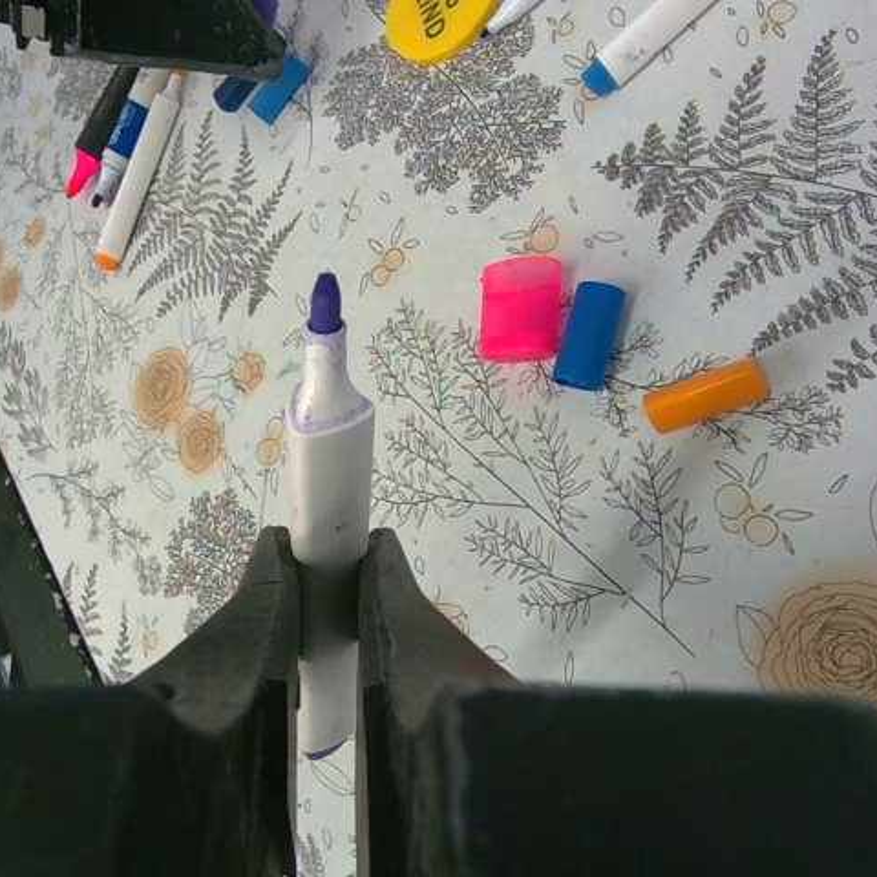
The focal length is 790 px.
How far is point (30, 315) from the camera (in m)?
0.46
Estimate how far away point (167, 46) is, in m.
0.29
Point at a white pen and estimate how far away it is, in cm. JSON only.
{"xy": [614, 59], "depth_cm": 25.2}
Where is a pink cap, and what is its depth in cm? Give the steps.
Position in the image: (523, 282)
Edge pixels: (518, 360), (523, 258)
Size in the image = sqrt((523 - 518)^2 + (360 - 258)^2) = 102 px
Real size ≈ 3.3 cm
Depth = focal length * real size / size in the image = 790 * 3.3 / 102 = 25.6 cm
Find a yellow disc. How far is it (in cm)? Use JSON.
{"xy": [432, 37], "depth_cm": 30.4}
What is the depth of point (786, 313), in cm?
21.5
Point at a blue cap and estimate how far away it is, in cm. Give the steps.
Position in the image: (587, 346)
Edge pixels: (575, 387), (605, 283)
Size in the image = sqrt((605 - 575)^2 + (387 - 283)^2) = 108 px
Real size ≈ 3.2 cm
Depth = focal length * real size / size in the image = 790 * 3.2 / 108 = 23.4 cm
